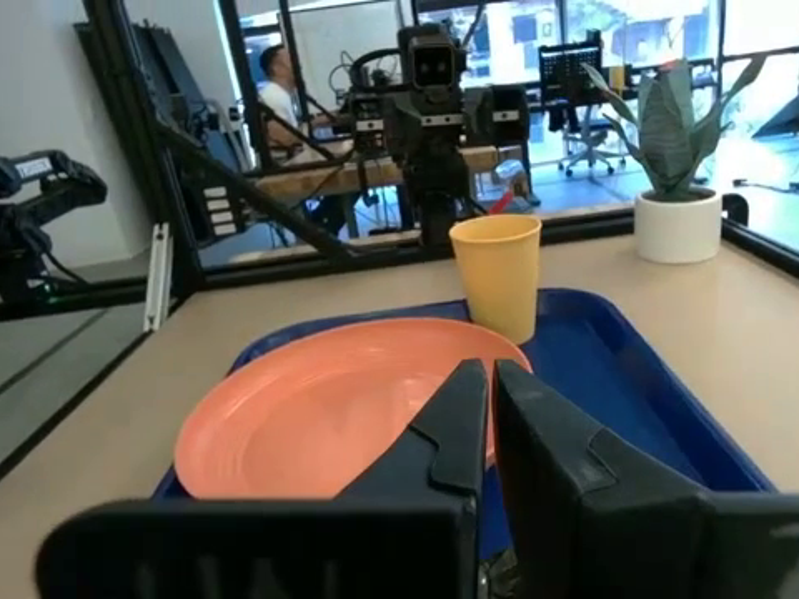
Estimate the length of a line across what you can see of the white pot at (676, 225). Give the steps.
Physical size ≈ 9.7 cm
Opposite edges: (635, 226), (719, 226)
Size in pixels = 719 - 635 = 84 px
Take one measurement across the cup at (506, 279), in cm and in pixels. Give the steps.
Physical size ≈ 6.4 cm
Opposite edges: (463, 279), (536, 279)
Size in pixels = 536 - 463 = 73 px
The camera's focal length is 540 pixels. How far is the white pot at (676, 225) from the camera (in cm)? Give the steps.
Depth = focal length · physical size / size in pixels = 540 · 9.7 / 84 = 62.4 cm
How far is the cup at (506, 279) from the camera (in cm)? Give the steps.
Depth = focal length · physical size / size in pixels = 540 · 6.4 / 73 = 47.3 cm
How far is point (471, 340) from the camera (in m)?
0.436
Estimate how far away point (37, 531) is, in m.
0.348
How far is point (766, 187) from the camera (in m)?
3.801
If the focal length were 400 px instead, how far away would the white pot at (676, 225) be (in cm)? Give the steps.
Depth = focal length · physical size / size in pixels = 400 · 9.7 / 84 = 46.2 cm
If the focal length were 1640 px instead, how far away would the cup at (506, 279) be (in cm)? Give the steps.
Depth = focal length · physical size / size in pixels = 1640 · 6.4 / 73 = 143.8 cm
